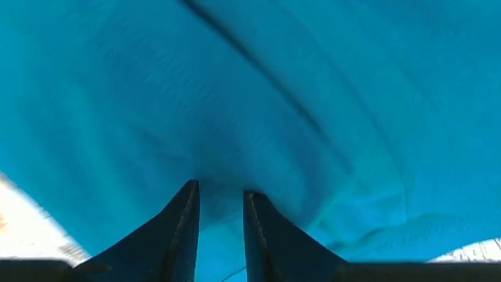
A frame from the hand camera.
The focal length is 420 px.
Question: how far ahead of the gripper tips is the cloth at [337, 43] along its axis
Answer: Around 0.020 m to go.

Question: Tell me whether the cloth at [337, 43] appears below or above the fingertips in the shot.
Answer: The cloth at [337, 43] appears above the fingertips in the shot.

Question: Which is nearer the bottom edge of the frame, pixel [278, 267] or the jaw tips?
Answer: Pixel [278, 267] is closer to the bottom edge than the jaw tips.

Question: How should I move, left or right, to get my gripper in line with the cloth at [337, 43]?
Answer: Right, that's it.

